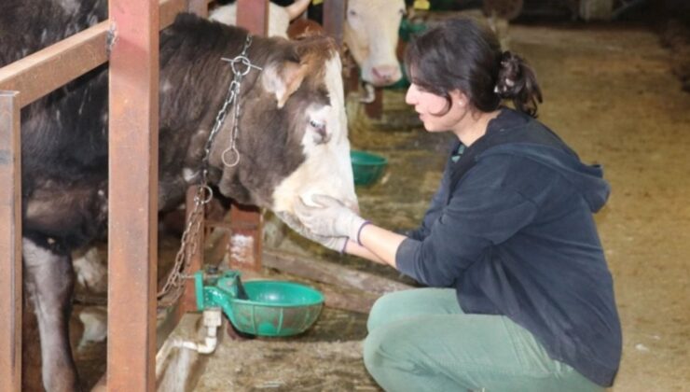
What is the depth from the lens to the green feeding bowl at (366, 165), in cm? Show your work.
Edge pixels: (351, 163), (387, 163)
Physical size across the line of sight ≈ 23.7 cm
Apparent size = 387 − 351 = 36 px
Focal length ≈ 1200 px
Depth = focal length × physical size / apparent size = 1200 × 23.7 / 36 = 790.0 cm
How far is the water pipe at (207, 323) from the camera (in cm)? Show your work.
Edge pixels: (173, 340), (218, 340)
Physical size across the line of sight ≈ 18.0 cm
Apparent size = 218 − 173 = 45 px
Depth = focal length × physical size / apparent size = 1200 × 18.0 / 45 = 480.0 cm
